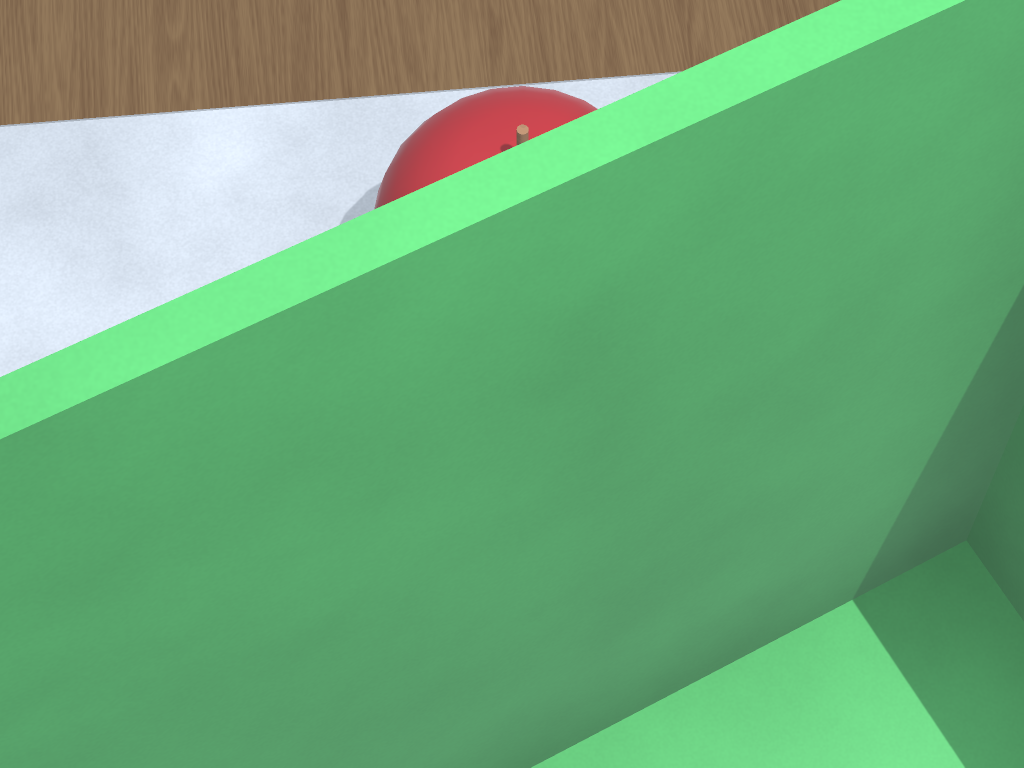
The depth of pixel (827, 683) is 49 centimeters.
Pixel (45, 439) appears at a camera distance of 28 centimeters.
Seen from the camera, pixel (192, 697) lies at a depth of 37 centimeters.
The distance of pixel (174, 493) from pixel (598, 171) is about 7 centimeters.
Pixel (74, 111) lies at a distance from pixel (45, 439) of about 116 centimeters.
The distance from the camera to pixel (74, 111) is 140 centimeters.
